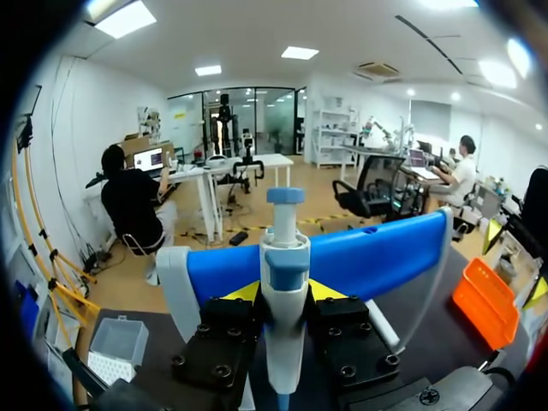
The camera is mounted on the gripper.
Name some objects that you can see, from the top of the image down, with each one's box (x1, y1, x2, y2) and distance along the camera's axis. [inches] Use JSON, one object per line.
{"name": "white shelving unit", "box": [312, 110, 358, 168], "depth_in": 158.9}
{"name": "computer monitor", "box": [418, 141, 432, 154], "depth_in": 153.7}
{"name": "white desk", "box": [340, 145, 395, 187], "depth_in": 98.4}
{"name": "computer monitor", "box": [134, 147, 164, 171], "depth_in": 55.3}
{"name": "laptop", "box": [409, 149, 439, 180], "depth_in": 65.4}
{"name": "computer monitor", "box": [409, 149, 426, 167], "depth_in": 65.4}
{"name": "white desk", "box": [205, 154, 294, 241], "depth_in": 65.8}
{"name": "black office chair", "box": [332, 155, 405, 218], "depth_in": 54.9}

